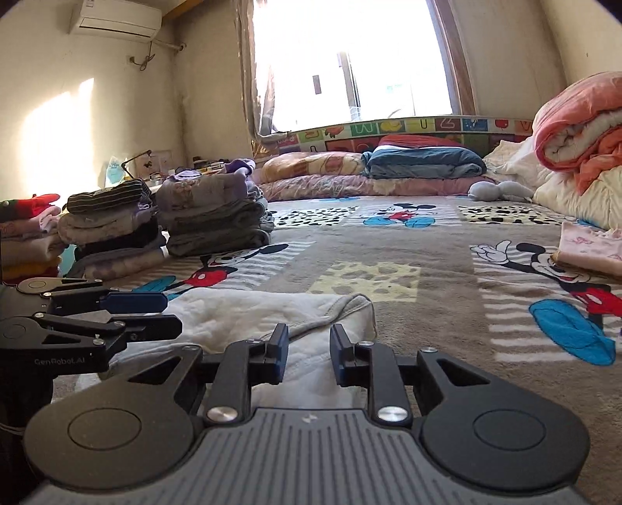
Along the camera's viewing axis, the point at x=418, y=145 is 1.4 m out.
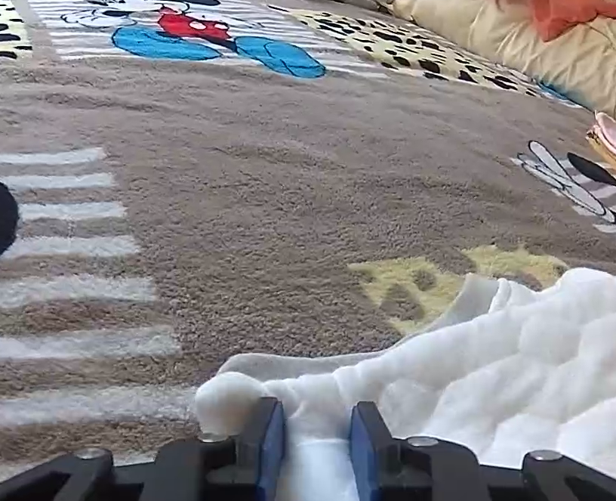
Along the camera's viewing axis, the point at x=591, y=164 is 0.5 m out.
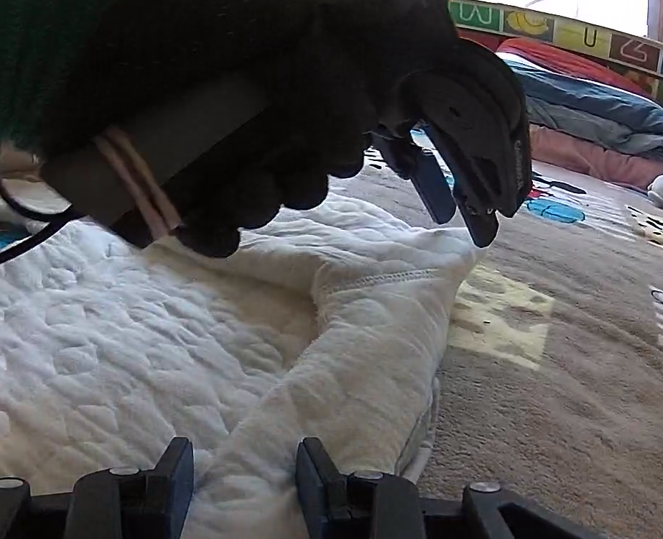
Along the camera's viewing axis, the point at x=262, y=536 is 0.1 m out.
